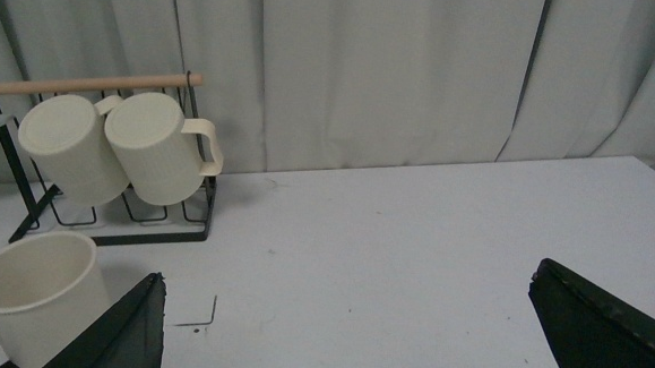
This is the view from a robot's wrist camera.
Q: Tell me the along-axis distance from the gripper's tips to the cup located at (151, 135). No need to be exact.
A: Along where the gripper points, the separation between its tips and the cup located at (151, 135) is 308 mm.
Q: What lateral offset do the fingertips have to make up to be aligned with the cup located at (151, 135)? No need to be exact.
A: The sideways correction needed to align the end effector with the cup located at (151, 135) is 143 mm left.
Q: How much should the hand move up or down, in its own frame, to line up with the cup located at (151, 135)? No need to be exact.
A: The gripper's vertical error to the cup located at (151, 135), expressed in its own frame, is 110 mm down.
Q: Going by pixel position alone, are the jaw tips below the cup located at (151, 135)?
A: Yes.
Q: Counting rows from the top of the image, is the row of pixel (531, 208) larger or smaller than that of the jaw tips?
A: The row number is smaller for pixel (531, 208).
